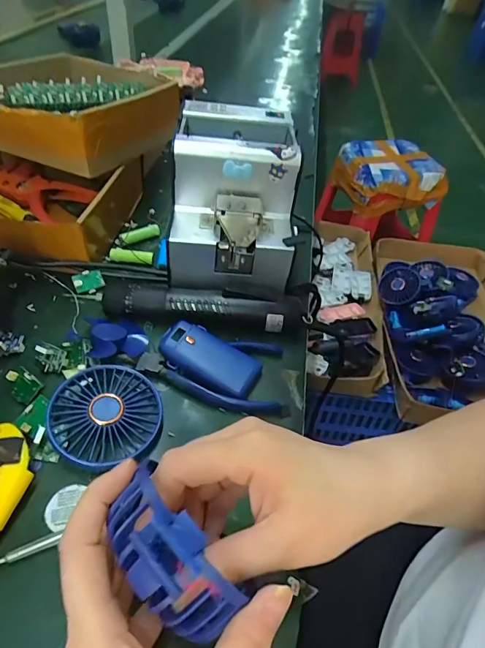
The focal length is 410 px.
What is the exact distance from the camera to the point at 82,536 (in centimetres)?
18.5

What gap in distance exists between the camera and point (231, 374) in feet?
1.21

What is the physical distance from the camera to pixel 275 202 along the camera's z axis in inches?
16.38

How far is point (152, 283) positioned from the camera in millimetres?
456

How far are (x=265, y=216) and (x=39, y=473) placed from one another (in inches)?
12.09

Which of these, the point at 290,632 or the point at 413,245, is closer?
the point at 290,632

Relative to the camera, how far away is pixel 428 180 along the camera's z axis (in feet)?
4.15

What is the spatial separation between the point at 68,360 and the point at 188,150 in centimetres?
22.3

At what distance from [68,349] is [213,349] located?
0.13 meters

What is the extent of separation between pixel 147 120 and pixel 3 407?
0.39m

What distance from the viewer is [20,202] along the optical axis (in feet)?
1.68

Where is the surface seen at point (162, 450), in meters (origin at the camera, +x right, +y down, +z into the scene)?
(-0.065, 0.102, 0.330)

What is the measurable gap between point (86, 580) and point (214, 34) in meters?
1.21

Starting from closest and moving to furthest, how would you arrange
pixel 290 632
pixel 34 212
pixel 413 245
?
pixel 290 632
pixel 34 212
pixel 413 245

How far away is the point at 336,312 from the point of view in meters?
0.90

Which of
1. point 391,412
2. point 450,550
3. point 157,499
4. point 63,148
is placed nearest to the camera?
point 157,499

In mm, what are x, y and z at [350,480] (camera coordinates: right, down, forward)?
(57, 82, 214)

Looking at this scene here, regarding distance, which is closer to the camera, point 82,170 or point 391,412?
point 82,170

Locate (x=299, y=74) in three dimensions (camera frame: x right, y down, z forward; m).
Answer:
(0.143, -0.630, 1.030)

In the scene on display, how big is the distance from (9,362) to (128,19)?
720 millimetres

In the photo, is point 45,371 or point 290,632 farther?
point 45,371

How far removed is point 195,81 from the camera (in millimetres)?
738

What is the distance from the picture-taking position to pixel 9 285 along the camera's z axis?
433 mm
